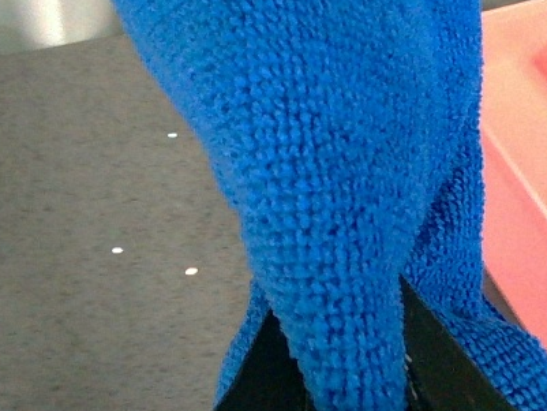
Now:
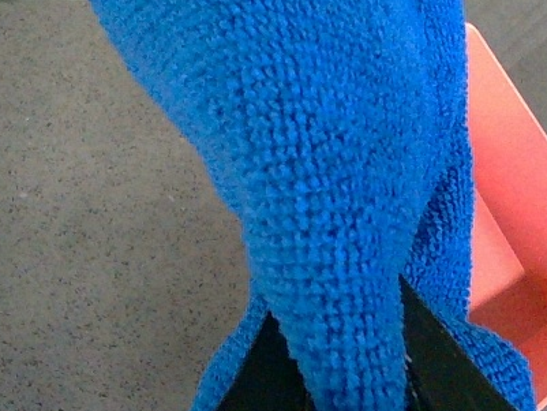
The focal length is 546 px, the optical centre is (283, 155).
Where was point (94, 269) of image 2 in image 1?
[245, 265]
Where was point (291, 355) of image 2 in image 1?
on the gripper
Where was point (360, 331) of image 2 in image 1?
on the gripper
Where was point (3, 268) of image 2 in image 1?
[168, 269]
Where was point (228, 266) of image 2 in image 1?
hidden
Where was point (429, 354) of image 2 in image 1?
on the gripper
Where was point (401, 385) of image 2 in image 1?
on the gripper
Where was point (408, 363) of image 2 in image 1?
on the gripper
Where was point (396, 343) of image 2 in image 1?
on the gripper
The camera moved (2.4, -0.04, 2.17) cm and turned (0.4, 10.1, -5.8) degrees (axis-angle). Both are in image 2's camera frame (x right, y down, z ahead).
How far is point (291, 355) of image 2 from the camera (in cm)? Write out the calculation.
Same point in image 1: it moves with the camera, so can't triangulate
Depth by eye: about 6.8 cm
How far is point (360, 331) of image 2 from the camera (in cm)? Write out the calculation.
Same point in image 1: it moves with the camera, so can't triangulate
Depth by eye: about 6.6 cm
